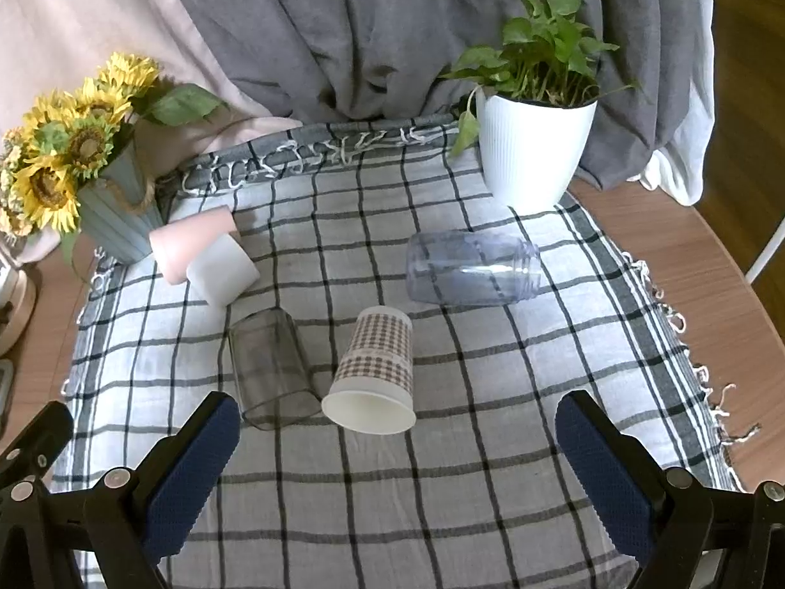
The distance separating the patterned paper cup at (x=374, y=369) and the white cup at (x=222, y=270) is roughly 208 millimetres.
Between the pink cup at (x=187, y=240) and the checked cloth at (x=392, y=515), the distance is 363 millimetres.
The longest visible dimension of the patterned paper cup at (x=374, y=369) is 107 millimetres.
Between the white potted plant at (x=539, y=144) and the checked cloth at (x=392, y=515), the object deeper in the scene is the white potted plant.
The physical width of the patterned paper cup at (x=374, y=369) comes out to 60 millimetres.
